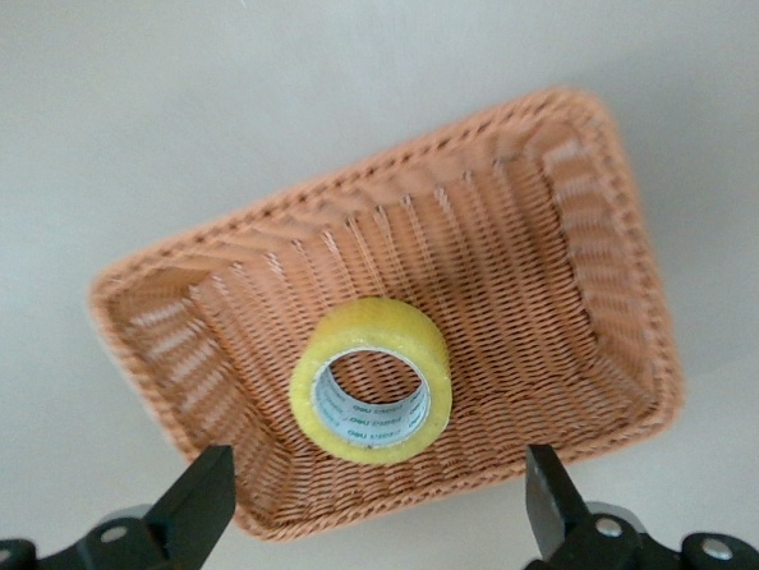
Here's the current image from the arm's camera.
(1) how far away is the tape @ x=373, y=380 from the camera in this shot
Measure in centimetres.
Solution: 39.2
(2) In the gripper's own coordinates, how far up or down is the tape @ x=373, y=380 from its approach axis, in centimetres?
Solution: down: 4.6
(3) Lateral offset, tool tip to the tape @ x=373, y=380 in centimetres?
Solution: left: 2.1
